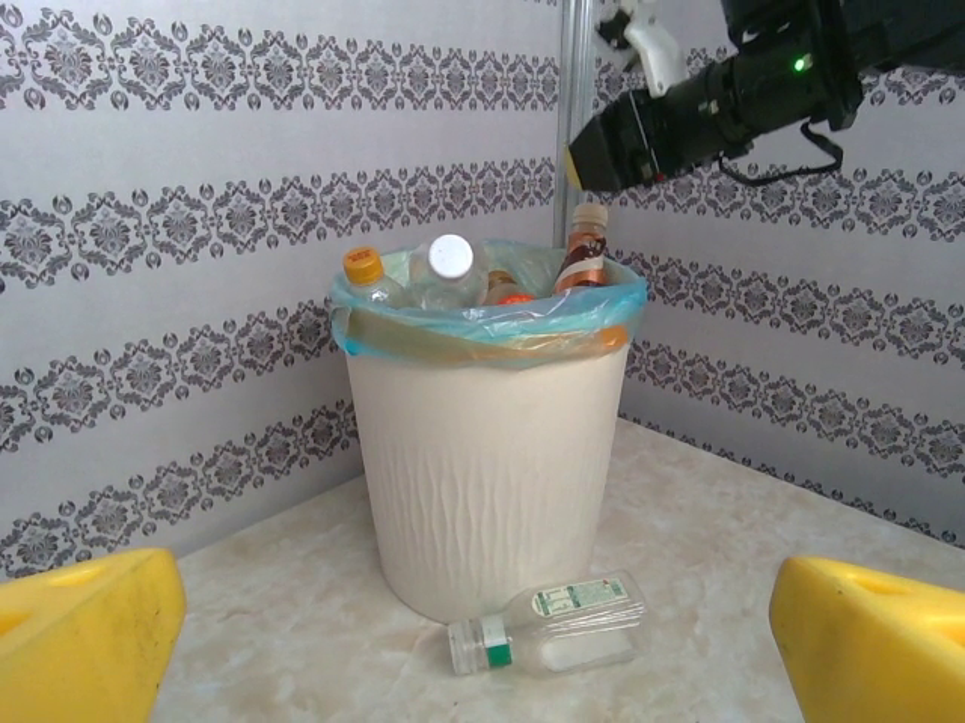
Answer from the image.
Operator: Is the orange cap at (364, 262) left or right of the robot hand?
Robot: left
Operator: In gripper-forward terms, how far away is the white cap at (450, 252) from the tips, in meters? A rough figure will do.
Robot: 0.34
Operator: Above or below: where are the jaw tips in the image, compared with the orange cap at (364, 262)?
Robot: below
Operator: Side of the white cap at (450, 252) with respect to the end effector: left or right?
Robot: left
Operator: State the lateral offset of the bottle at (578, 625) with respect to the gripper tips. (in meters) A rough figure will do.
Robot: 0.08 to the right
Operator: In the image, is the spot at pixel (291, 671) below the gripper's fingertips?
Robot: yes
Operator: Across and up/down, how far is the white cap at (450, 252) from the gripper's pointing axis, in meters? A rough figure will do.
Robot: 0.02 to the left and 0.04 down
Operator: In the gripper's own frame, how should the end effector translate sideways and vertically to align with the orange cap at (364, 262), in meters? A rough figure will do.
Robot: 0.09 to the left and 0.06 down
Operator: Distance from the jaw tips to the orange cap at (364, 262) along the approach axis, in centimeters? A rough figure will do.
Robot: 38
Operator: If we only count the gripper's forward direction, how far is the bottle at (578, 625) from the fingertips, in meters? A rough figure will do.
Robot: 0.27
